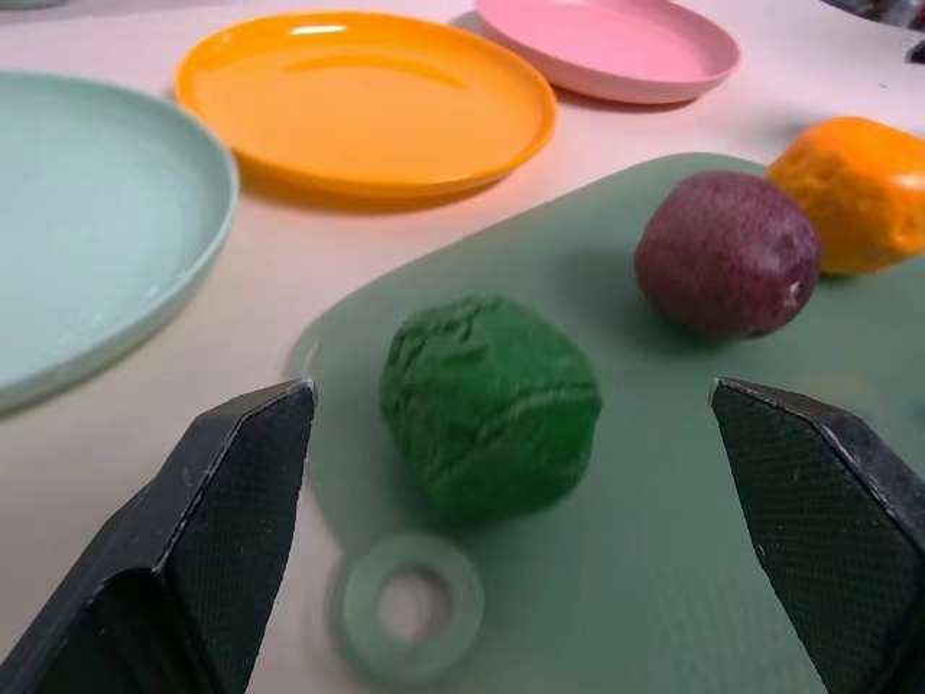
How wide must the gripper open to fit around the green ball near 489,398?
approximately 5.2 centimetres
